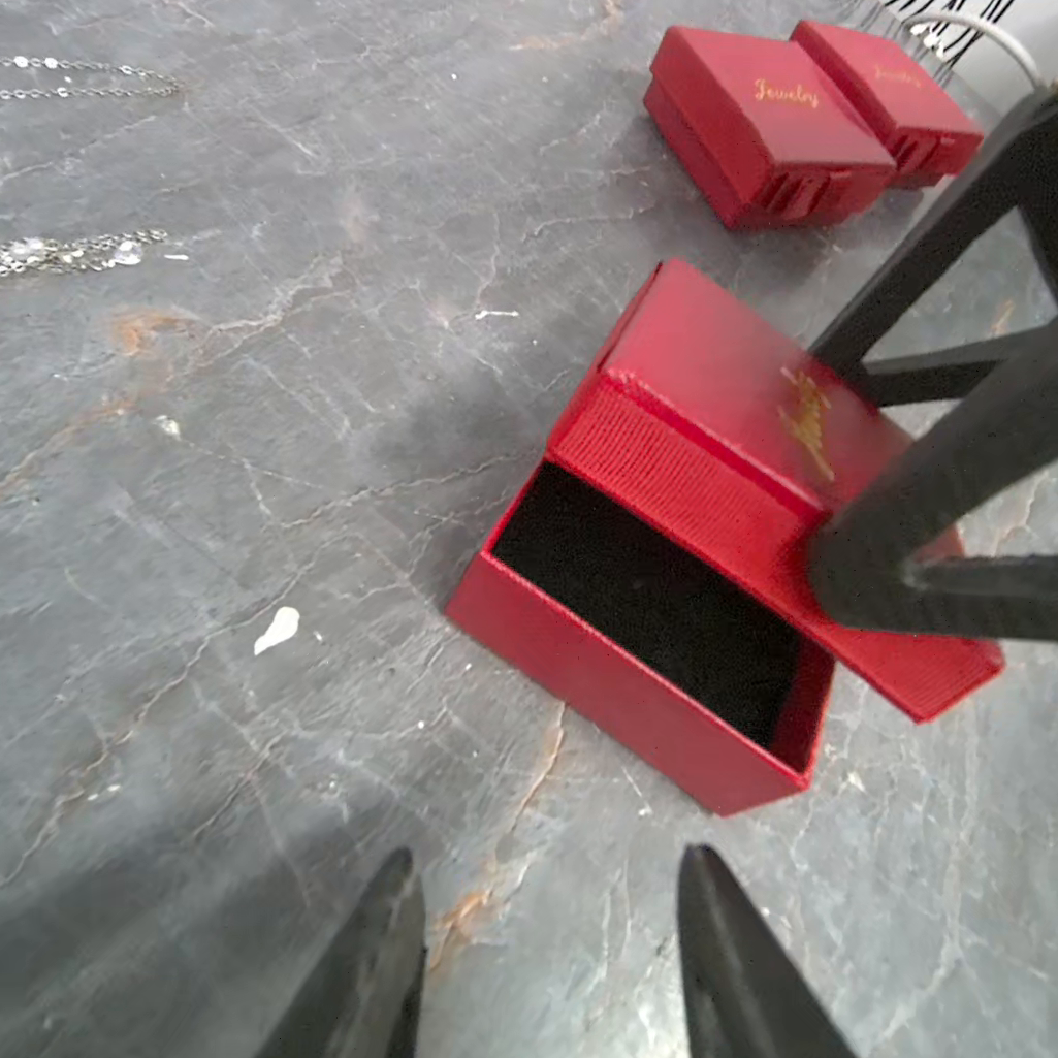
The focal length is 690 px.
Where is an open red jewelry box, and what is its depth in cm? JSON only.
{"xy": [594, 667], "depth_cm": 14.8}
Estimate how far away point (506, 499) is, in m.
0.189
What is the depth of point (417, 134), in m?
0.256
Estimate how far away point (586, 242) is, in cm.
26.0
